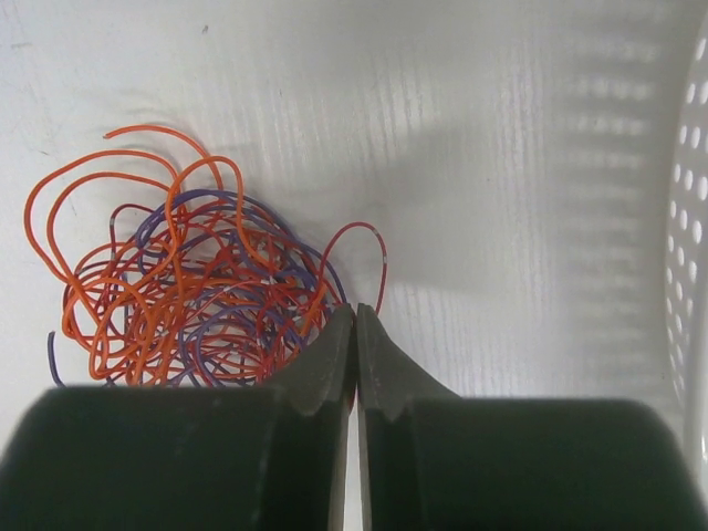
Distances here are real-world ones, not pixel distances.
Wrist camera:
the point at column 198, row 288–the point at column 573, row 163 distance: 15.0 cm.
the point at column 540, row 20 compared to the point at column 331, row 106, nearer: The point at column 540, row 20.
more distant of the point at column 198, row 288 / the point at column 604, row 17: The point at column 198, row 288.
